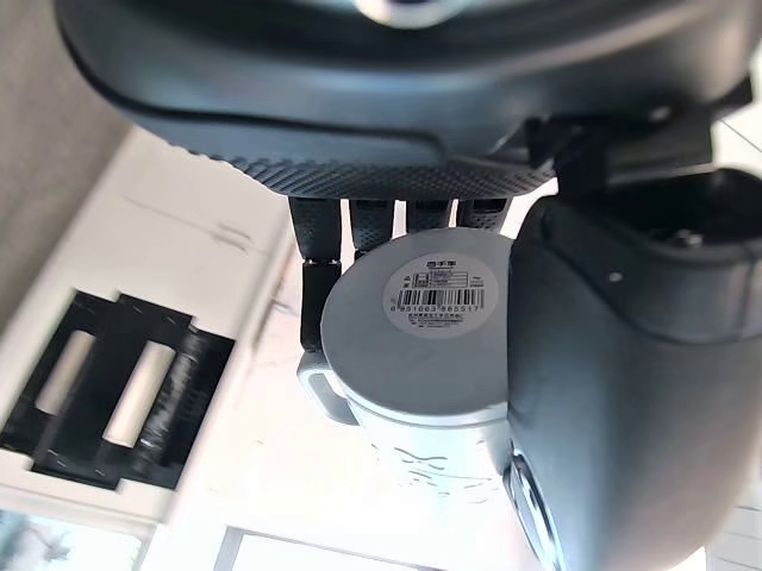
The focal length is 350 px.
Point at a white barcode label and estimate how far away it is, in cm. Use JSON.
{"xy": [441, 296], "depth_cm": 8.9}
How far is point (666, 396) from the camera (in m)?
0.041
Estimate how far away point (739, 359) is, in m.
0.038
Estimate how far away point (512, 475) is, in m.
0.089
